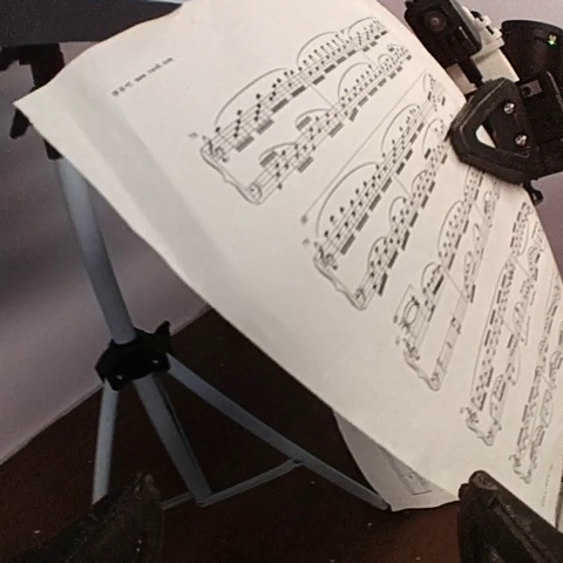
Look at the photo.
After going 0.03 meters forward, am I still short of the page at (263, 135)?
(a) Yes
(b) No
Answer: a
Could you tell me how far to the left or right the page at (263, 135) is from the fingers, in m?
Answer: 0.017 meters left
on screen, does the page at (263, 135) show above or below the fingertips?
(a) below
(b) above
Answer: b
